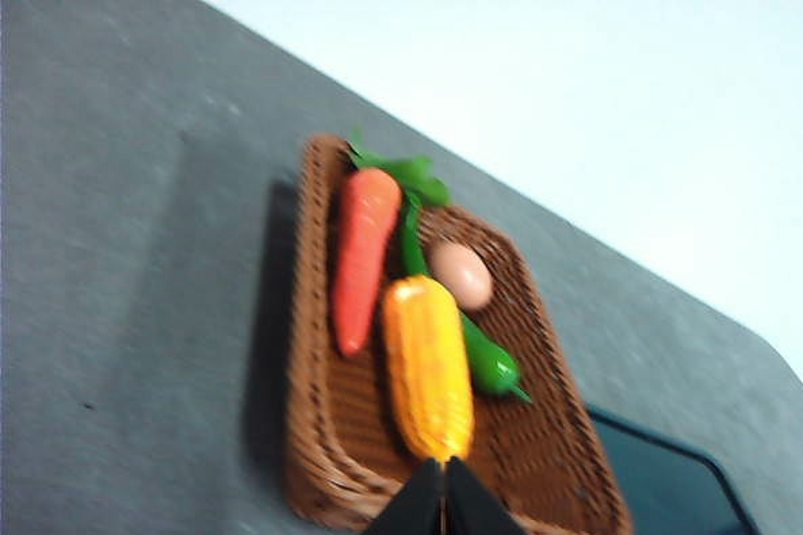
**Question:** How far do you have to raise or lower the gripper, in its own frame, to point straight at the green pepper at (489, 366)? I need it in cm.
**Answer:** down by 9.3

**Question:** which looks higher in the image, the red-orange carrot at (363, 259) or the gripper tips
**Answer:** The red-orange carrot at (363, 259)

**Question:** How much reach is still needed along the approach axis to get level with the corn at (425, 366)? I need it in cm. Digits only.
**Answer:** 20.1

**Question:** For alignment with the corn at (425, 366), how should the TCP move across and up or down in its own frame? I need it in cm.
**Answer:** left by 1.1; down by 6.7

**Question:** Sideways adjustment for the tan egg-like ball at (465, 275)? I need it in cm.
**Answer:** right by 1.5

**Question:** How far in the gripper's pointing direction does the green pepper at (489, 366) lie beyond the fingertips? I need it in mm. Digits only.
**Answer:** 259

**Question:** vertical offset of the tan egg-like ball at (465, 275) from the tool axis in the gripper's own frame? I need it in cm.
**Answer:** down by 5.3

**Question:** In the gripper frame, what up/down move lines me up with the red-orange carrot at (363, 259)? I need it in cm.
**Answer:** down by 2.4

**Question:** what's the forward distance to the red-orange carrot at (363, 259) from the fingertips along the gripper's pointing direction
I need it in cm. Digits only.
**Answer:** 26.7

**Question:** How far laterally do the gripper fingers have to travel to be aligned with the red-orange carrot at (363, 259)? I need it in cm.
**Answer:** left by 5.1

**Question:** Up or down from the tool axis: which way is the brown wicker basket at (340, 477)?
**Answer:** down

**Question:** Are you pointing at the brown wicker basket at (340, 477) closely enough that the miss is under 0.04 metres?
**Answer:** No

